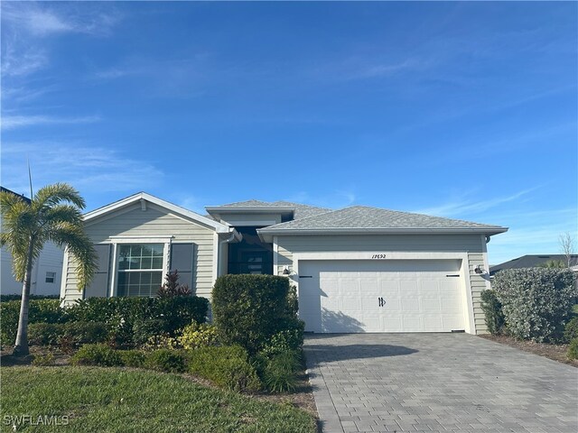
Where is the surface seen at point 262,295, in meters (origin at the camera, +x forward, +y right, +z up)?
(7.20, -0.54, -1.59)

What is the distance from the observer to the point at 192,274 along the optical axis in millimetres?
11062

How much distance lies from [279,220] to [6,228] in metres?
8.94

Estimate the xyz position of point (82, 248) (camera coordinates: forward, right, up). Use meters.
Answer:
(8.55, -4.94, -0.77)

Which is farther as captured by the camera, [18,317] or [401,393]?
[18,317]

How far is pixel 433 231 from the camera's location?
11617mm

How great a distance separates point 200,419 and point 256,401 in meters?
0.94

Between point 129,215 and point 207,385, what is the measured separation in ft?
24.8

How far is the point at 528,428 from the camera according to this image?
4.28 meters

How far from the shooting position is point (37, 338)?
824 centimetres

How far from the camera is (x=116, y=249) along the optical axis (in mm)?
11281

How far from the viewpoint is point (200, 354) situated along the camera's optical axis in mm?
6402

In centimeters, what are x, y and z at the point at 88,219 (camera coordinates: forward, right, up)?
(1132, -635, -10)

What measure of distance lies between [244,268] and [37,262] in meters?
12.7

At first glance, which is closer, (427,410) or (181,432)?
(181,432)

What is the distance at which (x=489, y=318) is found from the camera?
36.1 feet

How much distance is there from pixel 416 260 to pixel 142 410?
9.57 meters

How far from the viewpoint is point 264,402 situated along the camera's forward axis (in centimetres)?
492

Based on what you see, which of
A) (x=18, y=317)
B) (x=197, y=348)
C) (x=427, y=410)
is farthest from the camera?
(x=18, y=317)

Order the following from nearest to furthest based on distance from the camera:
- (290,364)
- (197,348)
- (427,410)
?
(427,410)
(290,364)
(197,348)

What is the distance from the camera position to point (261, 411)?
14.9 feet

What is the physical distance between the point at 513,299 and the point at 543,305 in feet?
2.37

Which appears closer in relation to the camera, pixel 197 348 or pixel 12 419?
pixel 12 419
